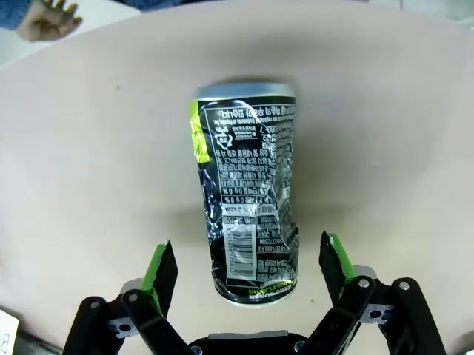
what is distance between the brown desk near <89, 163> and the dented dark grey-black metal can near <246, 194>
12.2 cm
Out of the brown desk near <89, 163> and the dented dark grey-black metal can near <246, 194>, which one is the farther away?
The brown desk
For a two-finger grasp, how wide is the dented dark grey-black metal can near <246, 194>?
4.3 cm
